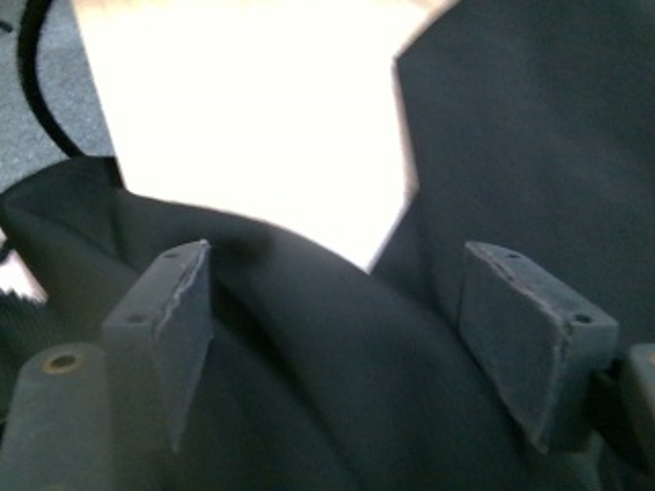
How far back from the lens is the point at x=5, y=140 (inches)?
42.5 in
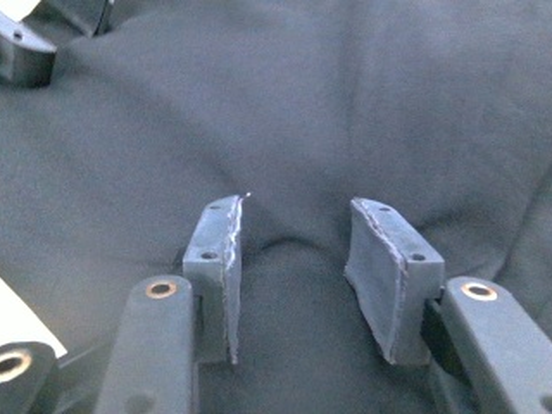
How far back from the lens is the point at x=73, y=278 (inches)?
4.8 in
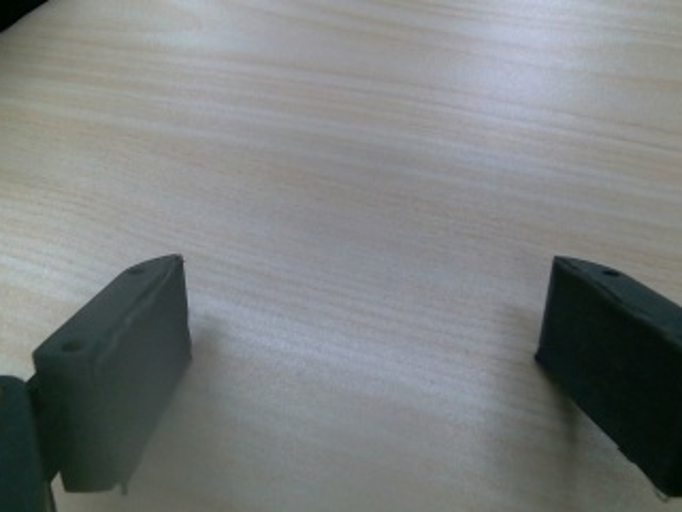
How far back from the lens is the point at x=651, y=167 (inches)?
5.3 in
